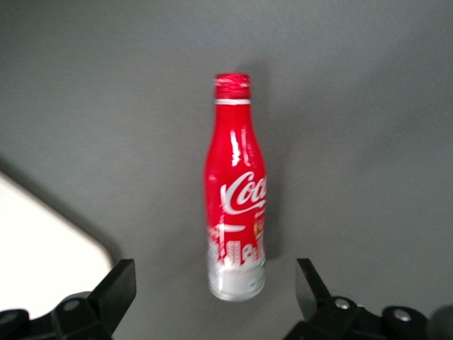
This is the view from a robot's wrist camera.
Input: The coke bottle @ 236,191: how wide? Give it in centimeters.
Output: Maybe 4.6 centimeters.
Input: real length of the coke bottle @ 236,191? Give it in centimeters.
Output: It measures roughly 16.9 centimeters.
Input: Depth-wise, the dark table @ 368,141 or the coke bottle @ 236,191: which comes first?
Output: I'd say the coke bottle.
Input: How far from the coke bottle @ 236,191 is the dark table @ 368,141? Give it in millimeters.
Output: Estimated: 133 millimeters.
